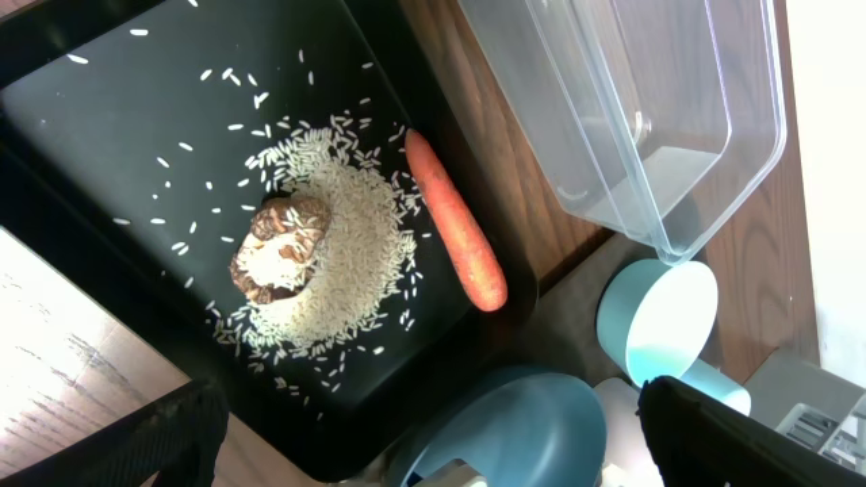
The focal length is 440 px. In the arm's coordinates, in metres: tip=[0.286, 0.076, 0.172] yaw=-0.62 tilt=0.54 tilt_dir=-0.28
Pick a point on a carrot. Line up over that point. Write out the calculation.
Carrot: at (470, 252)
Spot straight below the gripper: (285, 232)
Gap right in the picture ≈ 0.115 m
Gap up in the picture ≈ -0.026 m
Picture right, in the arm's axes = (cos(yaw), sin(yaw)) = (cos(-0.62), sin(-0.62)) = (0.814, -0.581)
Picture up, in the arm's axes = (-sin(yaw), cos(yaw)) = (0.581, 0.814)
Move = gap right × picture right + gap up × picture up = 0.115 × (0.814, -0.581) + (-0.026) × (0.581, 0.814) = (0.079, -0.088) m
New position = tip + move = (0.286, 0.076) + (0.079, -0.088) = (0.365, -0.012) m
Distance to move = √(0.079² + (-0.088)²) = 0.118 m
Lined up already (within 0.02 m)? 0.118 ≥ 0.02, so no
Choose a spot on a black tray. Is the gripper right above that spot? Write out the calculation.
Black tray: at (100, 115)
Spot straight below the gripper: (285, 232)
Gap right in the picture ≈ -0.072 m
Gap up in the picture ≈ 0.058 m
Picture right, in the arm's axes = (cos(yaw), sin(yaw)) = (cos(-0.62), sin(-0.62)) = (0.814, -0.581)
Picture up, in the arm's axes = (-sin(yaw), cos(yaw)) = (0.581, 0.814)
Move = gap right × picture right + gap up × picture up = -0.072 × (0.814, -0.581) + 0.058 × (0.581, 0.814) = (-0.025, 0.089) m
New position = tip + move = (0.286, 0.076) + (-0.025, 0.089) = (0.261, 0.165) m
Distance to move = √((-0.025)² + 0.089²) = 0.092 m
Lined up (within 0.02 m)? 0.092 ≥ 0.02, so no
